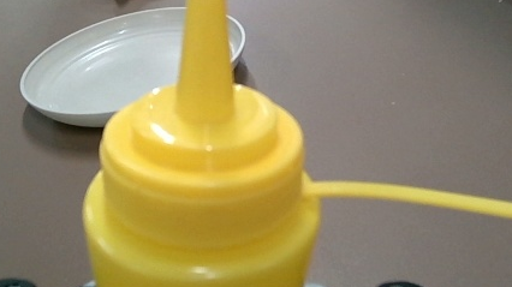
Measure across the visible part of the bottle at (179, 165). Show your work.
Real size: about 3.7 cm
Edges: (101, 165), (302, 165)
Apparent size = 302 - 101 = 201 px
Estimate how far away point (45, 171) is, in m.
0.328
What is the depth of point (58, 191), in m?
0.307
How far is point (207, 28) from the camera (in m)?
0.082
